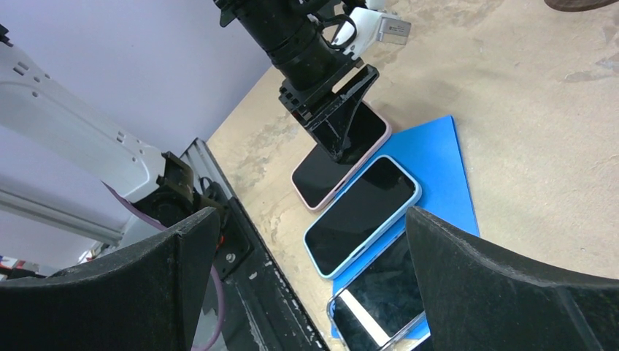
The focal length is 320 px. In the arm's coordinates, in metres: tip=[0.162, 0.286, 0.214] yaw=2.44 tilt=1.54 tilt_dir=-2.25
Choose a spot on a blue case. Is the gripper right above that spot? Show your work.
Blue case: pixel (331, 277)
Spot straight below the gripper: (444, 307)
Gap right in the image ≈ -0.111 m
Gap up in the image ≈ 0.046 m
Image right, in the arm's axes = (cos(yaw), sin(yaw)) = (cos(2.44), sin(2.44)) = (-0.764, 0.645)
Image up, in the arm's axes = (-sin(yaw), cos(yaw)) = (-0.645, -0.764)
Move = gap right · image right + gap up · image up = -0.111 · (-0.764, 0.645) + 0.046 · (-0.645, -0.764) = (0.055, -0.107) m
Target = tip + move = (0.162, 0.286) + (0.055, -0.107) = (0.217, 0.179) m
Length of the move = √(0.055² + (-0.107)²) = 0.120 m
Lined up (within 0.02 m)? 0.120 ≥ 0.02, so no
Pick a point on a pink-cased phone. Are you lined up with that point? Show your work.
Pink-cased phone: pixel (385, 135)
Spot straight below the gripper: (444, 307)
Gap right in the image ≈ -0.014 m
Gap up in the image ≈ 0.193 m
Image right, in the arm's axes = (cos(yaw), sin(yaw)) = (cos(2.44), sin(2.44)) = (-0.764, 0.645)
Image up, in the arm's axes = (-sin(yaw), cos(yaw)) = (-0.645, -0.764)
Move = gap right · image right + gap up · image up = -0.014 · (-0.764, 0.645) + 0.193 · (-0.645, -0.764) = (-0.114, -0.156) m
Target = tip + move = (0.162, 0.286) + (-0.114, -0.156) = (0.048, 0.130) m
Length of the move = √((-0.114)² + (-0.156)²) = 0.193 m
Lined up (within 0.02 m)? 0.193 ≥ 0.02, so no
